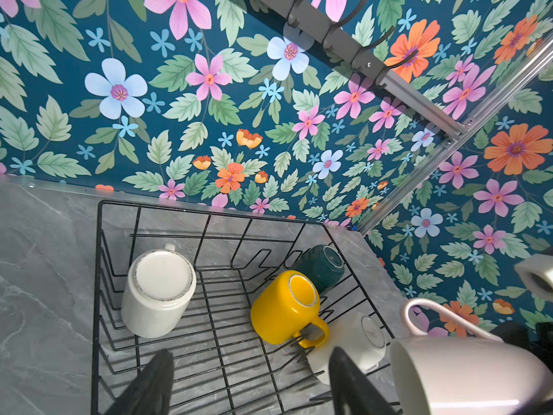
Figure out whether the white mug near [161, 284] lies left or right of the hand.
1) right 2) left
2) left
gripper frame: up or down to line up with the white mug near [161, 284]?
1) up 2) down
2) down
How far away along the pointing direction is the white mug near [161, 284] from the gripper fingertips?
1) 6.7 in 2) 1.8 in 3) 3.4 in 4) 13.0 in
1) 6.7 in
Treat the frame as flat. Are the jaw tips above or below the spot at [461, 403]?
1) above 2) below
1) above
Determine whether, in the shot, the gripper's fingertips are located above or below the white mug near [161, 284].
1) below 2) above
1) below
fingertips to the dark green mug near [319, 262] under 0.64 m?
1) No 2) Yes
2) Yes
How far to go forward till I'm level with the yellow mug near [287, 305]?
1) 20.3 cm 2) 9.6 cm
1) 20.3 cm
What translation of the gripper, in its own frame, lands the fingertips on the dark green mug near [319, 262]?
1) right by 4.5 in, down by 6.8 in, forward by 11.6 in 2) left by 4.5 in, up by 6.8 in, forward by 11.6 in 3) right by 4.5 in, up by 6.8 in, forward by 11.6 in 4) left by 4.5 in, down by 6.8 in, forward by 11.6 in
1) right by 4.5 in, down by 6.8 in, forward by 11.6 in
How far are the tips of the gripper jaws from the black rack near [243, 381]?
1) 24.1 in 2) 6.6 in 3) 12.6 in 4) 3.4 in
3) 12.6 in
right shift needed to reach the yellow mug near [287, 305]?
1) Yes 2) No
1) Yes
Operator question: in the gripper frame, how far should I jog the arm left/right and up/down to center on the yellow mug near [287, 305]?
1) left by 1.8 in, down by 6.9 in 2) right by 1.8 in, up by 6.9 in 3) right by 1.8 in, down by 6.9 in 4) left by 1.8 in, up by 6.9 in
3) right by 1.8 in, down by 6.9 in
